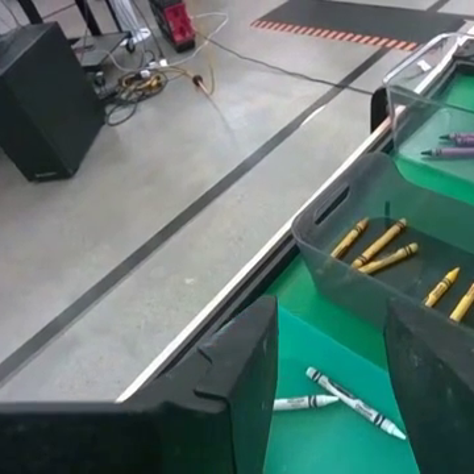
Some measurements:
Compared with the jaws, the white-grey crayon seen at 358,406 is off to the right.
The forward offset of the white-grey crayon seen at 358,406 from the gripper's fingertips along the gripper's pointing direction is 17.4 cm.
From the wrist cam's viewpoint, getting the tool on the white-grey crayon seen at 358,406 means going down.
